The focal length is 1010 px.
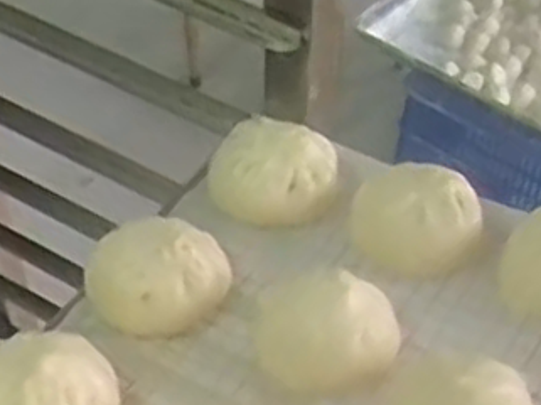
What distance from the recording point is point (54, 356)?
1.748ft

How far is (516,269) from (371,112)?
1282mm

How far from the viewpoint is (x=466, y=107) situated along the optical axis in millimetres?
1743

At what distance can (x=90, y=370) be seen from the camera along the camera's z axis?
0.546 meters

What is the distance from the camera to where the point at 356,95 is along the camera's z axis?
185.8 centimetres

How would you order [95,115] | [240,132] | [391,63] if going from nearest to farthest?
1. [240,132]
2. [95,115]
3. [391,63]

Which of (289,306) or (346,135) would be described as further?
(346,135)

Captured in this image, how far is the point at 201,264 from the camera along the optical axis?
587mm

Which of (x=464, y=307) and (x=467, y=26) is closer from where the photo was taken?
(x=464, y=307)

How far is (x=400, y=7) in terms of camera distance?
193.6 cm

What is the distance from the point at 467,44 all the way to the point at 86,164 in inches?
43.84

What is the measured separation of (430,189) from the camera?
23.82 inches

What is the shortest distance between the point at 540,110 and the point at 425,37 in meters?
0.288

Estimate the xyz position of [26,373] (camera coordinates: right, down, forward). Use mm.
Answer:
(-124, 87, 522)

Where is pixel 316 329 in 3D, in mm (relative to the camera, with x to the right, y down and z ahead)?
(24, 68, 542)

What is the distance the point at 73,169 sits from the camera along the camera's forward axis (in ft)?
2.888

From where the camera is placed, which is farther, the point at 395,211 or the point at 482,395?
the point at 395,211

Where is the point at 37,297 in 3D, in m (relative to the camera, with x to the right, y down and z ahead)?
(-0.256, 0.106, 1.144)

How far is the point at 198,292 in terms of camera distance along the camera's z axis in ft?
1.907

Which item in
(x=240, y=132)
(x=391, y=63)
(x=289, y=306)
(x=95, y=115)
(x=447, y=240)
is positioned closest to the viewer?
(x=289, y=306)

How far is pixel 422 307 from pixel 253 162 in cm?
13.9

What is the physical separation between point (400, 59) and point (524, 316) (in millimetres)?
1255

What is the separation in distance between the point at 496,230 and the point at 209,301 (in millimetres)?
190
